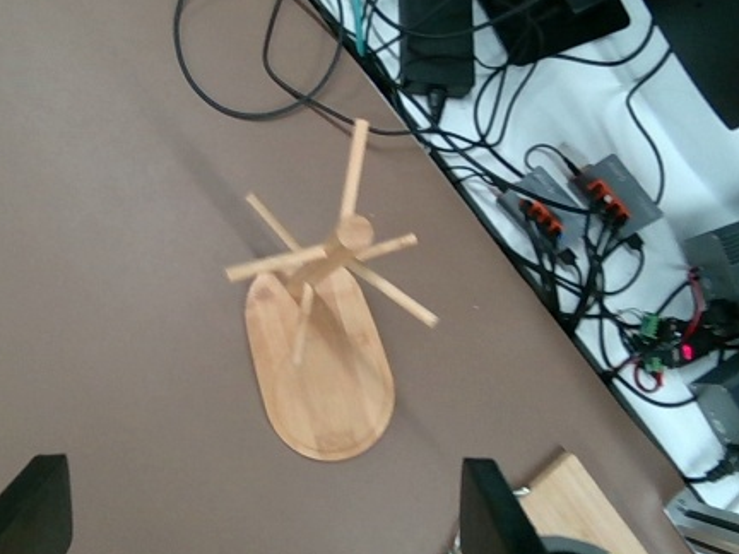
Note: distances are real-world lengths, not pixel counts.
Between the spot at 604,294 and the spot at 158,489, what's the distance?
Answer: 54.0 centimeters
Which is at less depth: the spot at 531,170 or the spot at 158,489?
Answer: The spot at 158,489
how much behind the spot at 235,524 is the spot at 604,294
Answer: 13.3 centimeters
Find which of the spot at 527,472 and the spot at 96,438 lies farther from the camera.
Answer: The spot at 527,472
